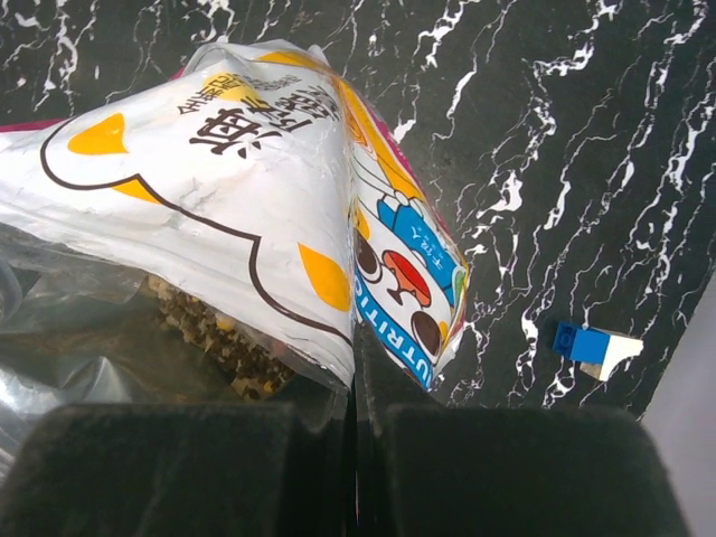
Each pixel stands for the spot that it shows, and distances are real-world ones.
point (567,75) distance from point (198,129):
41.0 cm
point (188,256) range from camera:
11.3 cm
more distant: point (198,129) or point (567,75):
Point (567,75)
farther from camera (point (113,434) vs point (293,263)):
Point (293,263)
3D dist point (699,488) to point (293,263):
53.6 cm
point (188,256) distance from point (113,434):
8.6 cm
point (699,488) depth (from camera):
44.3 cm
